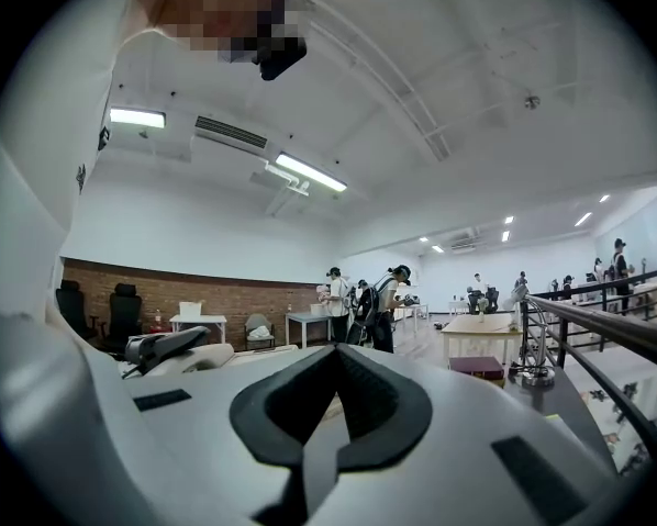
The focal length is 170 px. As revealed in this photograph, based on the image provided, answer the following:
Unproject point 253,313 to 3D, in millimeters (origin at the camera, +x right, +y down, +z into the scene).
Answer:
(-1471, 981, 3018)

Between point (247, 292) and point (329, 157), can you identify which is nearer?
point (329, 157)

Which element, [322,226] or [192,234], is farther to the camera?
[322,226]

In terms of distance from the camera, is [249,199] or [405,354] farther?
[249,199]

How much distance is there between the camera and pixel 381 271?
5.351 metres

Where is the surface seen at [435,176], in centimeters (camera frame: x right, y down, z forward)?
(184.6, -151.9, 235.5)

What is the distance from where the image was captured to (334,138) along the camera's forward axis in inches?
86.92

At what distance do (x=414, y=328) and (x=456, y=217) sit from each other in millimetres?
3325

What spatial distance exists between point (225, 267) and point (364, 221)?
3.010 meters

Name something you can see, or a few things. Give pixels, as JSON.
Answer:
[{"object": "telephone", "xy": [186, 358]}]

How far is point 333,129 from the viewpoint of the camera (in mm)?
2034

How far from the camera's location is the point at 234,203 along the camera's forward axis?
295.0cm

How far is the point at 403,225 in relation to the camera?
112.79 inches

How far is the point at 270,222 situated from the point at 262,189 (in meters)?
0.699

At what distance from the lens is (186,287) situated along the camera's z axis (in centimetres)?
237.0

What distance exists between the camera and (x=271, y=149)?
2278 mm

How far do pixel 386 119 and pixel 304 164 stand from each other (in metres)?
1.330

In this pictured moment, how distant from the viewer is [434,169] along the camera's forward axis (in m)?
2.359
